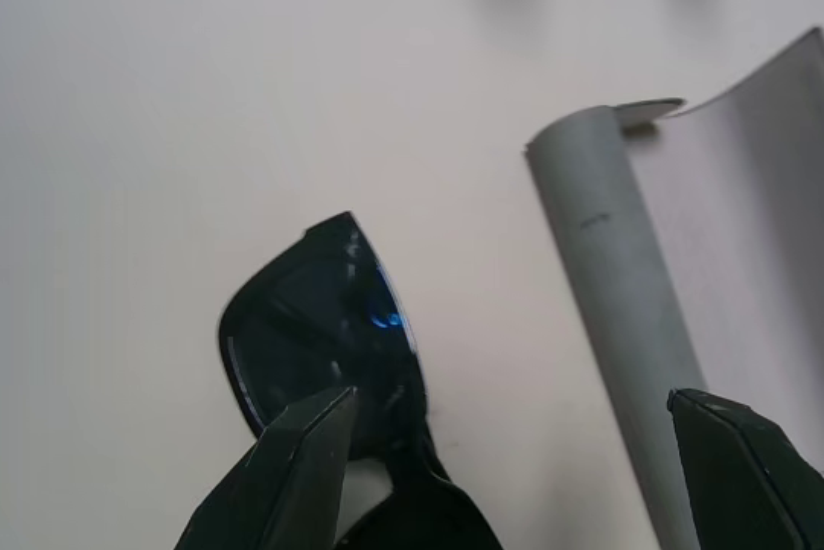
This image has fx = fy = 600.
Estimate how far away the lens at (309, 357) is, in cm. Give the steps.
Actual size ≈ 5.1 cm
Endpoints: (234, 390), (404, 316)
Size in pixels = √((404 − 234)² + (390 − 316)²) = 185 px
Distance = focal length × actual size ÷ size in pixels = 600 × 5.1 ÷ 185 = 16.5 cm
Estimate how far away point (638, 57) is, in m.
0.226
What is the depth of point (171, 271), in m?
0.167
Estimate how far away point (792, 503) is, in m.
0.083
